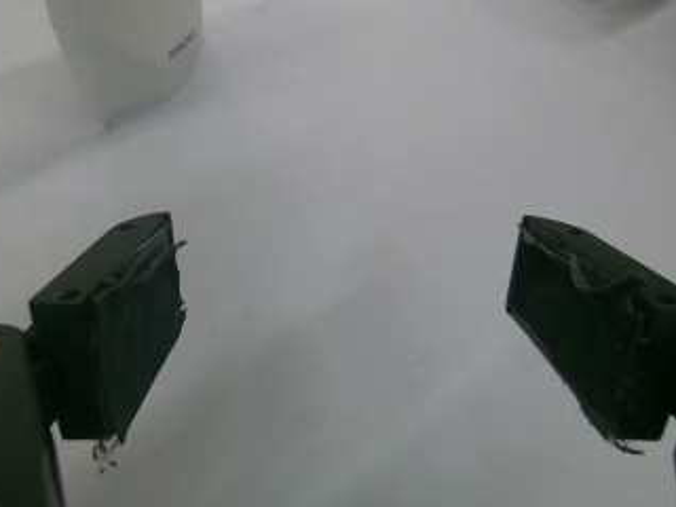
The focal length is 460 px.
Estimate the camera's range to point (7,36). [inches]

7.9 in

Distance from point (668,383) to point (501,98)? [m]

0.195 m

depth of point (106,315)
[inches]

2.8 in

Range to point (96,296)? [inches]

2.8 in

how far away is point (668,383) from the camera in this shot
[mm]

74 mm

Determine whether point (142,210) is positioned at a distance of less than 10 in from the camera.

yes

